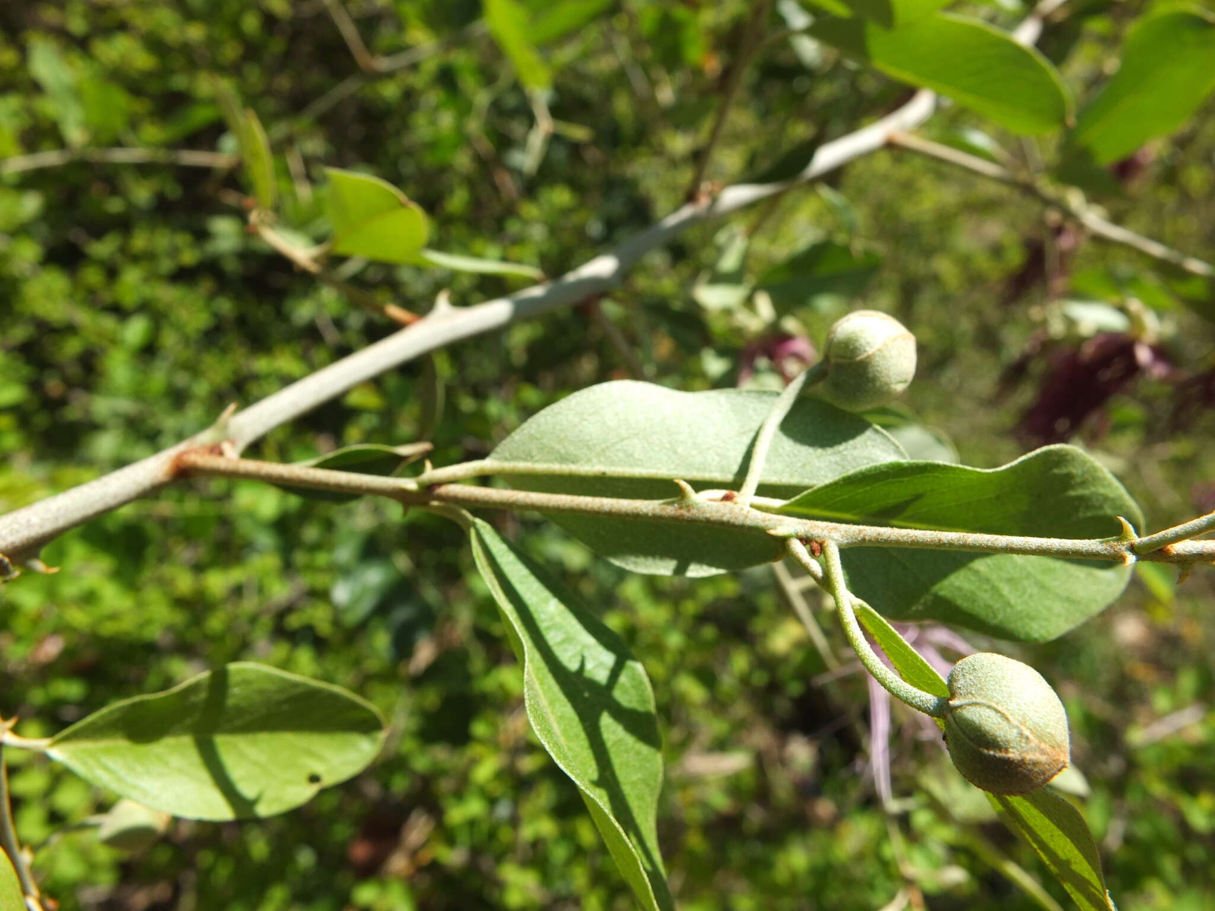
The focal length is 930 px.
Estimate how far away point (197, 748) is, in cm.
12.4
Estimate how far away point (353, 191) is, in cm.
13.6
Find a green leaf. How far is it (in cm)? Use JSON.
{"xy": [683, 449], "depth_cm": 10.3}
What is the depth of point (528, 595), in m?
0.109
